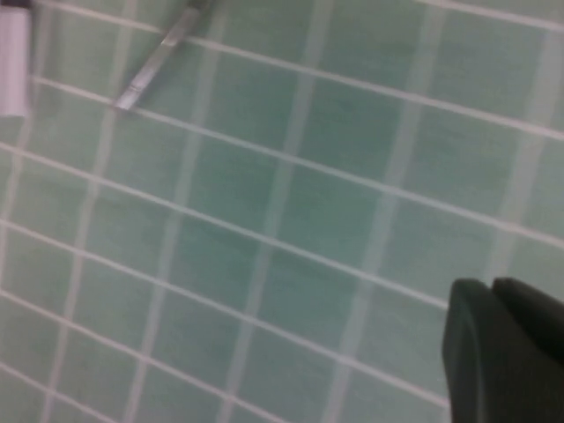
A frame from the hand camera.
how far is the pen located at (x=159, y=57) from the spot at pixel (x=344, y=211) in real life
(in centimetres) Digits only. 11.7
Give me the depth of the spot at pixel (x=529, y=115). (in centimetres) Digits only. 21.2
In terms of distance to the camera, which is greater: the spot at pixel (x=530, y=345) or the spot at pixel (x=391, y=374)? spot at pixel (x=391, y=374)
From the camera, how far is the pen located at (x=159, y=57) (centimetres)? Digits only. 25.8
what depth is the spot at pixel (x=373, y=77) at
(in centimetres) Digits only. 22.9
